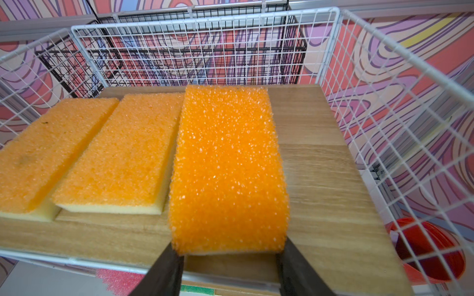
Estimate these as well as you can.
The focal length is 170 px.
**Is the gap between the fingertips and the orange sponge at x=117, y=179 smaller than 2 in?**
No

